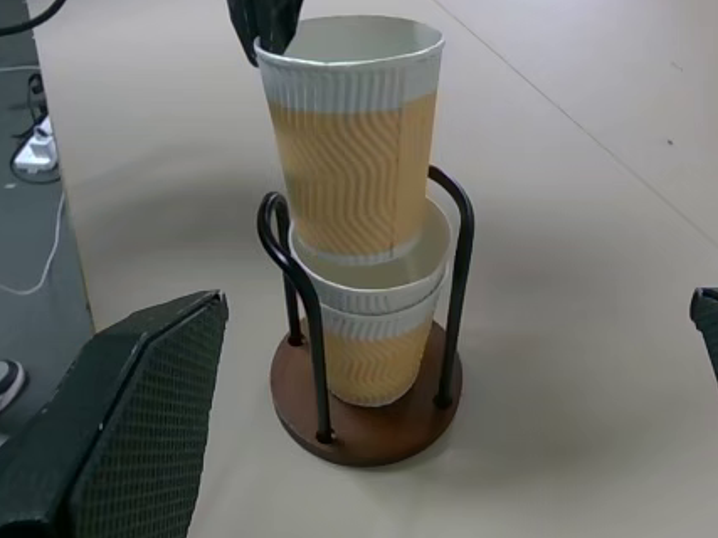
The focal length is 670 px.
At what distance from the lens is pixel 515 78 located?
1.939ft

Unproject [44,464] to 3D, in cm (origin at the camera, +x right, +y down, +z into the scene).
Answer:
(-2.9, 1.8, 6.2)

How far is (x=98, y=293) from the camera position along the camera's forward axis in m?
0.411

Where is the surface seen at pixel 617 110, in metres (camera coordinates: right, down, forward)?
(0.224, -0.138, 0.559)

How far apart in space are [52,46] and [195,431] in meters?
0.640

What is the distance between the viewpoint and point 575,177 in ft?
1.618

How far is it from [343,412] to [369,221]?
0.122 meters

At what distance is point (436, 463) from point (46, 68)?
0.500 metres

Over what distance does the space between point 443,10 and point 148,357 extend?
68.4cm

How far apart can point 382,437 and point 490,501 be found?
6.0 cm

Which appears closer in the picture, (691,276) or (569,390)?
(569,390)

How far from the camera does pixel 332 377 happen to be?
32.4 cm

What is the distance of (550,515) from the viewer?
1.026 feet

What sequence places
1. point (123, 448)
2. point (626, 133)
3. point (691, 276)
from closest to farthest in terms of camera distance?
1. point (123, 448)
2. point (691, 276)
3. point (626, 133)

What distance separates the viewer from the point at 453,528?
1.016 ft

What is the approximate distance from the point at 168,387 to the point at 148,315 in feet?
0.040

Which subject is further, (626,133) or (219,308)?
(626,133)

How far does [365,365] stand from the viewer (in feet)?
1.004

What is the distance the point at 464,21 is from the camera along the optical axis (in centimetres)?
66.9

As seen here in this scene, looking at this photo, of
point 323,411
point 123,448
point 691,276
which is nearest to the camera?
point 123,448

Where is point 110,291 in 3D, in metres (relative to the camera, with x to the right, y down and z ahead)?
(-0.151, 0.014, 0.411)

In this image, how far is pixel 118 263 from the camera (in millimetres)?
428

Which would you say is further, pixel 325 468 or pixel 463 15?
pixel 463 15
